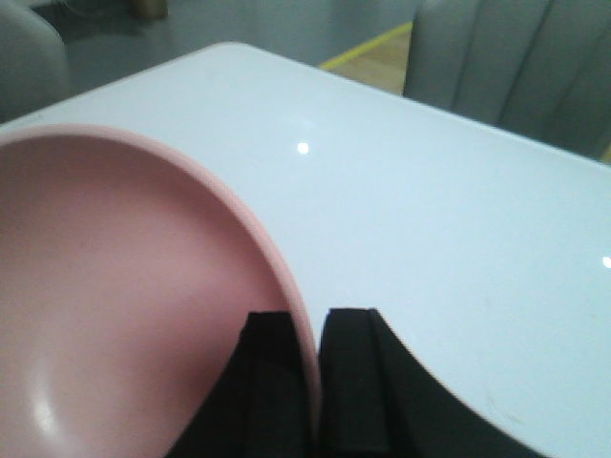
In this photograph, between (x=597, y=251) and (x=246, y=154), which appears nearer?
(x=597, y=251)

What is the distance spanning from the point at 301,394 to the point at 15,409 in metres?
0.109

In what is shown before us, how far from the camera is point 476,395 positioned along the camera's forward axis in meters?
0.355

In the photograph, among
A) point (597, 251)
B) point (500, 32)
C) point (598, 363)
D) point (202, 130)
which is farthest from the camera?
point (500, 32)

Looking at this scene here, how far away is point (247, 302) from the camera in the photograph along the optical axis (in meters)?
0.142

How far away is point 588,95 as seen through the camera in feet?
2.935

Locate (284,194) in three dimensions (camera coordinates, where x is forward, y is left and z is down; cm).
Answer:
(52.9, 2.0, -2.7)

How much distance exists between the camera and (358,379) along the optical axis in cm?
9.1

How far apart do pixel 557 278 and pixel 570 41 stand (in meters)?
0.683

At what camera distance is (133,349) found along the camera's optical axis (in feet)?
0.508

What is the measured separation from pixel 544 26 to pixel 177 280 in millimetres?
1050

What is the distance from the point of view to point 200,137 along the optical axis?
612mm

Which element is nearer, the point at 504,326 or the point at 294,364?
the point at 294,364

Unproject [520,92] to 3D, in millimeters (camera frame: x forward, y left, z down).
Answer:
(1027, -472, -273)

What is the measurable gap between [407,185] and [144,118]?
0.363m

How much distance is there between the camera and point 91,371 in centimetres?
15.4

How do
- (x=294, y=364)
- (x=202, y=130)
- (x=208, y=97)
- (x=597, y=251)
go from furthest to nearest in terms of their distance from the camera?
(x=208, y=97) → (x=202, y=130) → (x=597, y=251) → (x=294, y=364)

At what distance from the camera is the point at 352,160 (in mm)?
583

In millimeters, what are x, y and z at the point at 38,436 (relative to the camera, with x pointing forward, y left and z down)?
(146, 81, 67)

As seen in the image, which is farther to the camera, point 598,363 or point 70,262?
point 598,363

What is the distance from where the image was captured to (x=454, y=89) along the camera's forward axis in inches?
42.69

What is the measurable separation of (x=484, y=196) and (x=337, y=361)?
1.598 feet

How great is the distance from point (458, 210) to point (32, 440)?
0.455m
